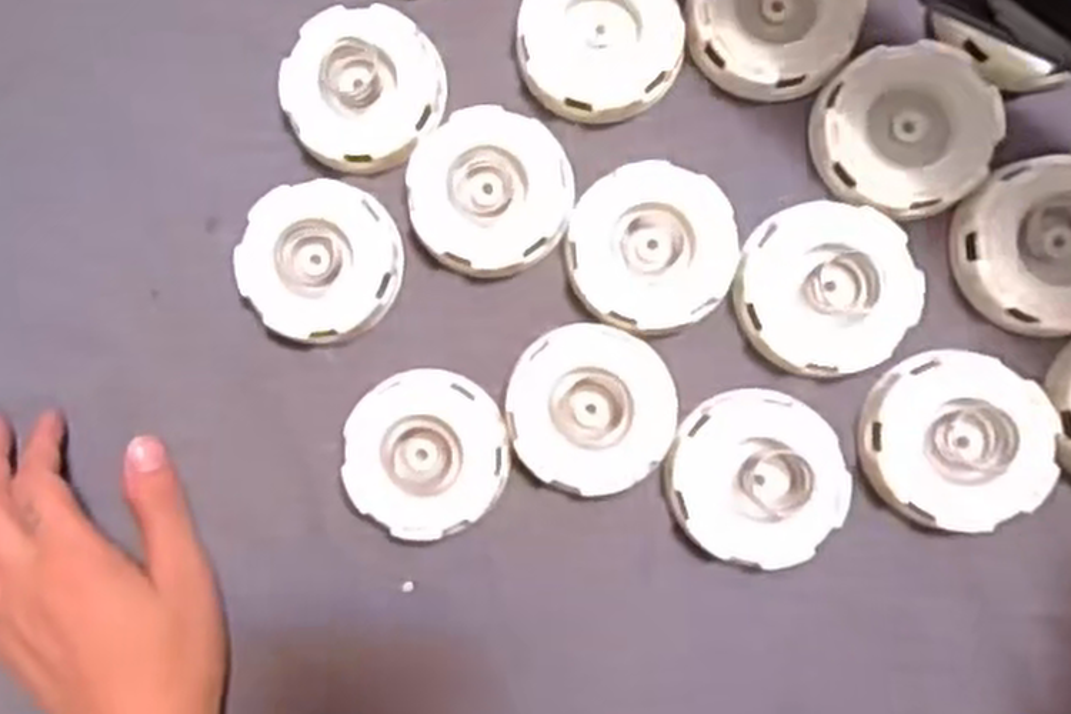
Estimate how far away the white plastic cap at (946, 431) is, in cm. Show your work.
Edges: (856, 439), (1058, 439)
True size ~ 7.2 cm
Apparent size = 1058 - 856 = 202 px
Focal length ~ 1100 px
Depth = focal length * true size / apparent size = 1100 * 7.2 / 202 = 39.2 cm
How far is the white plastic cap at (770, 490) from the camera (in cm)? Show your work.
Edges: (664, 481), (853, 481)
True size ~ 6.9 cm
Apparent size = 853 - 664 = 189 px
Depth = focal length * true size / apparent size = 1100 * 6.9 / 189 = 40.2 cm
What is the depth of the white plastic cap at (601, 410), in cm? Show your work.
Edges: (591, 322), (591, 499)
True size ~ 6.6 cm
Apparent size = 499 - 322 = 177 px
Depth = focal length * true size / apparent size = 1100 * 6.6 / 177 = 41.0 cm
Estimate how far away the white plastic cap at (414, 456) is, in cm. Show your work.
Edges: (425, 368), (425, 543)
True size ~ 6.6 cm
Apparent size = 543 - 368 = 175 px
Depth = focal length * true size / apparent size = 1100 * 6.6 / 175 = 41.5 cm
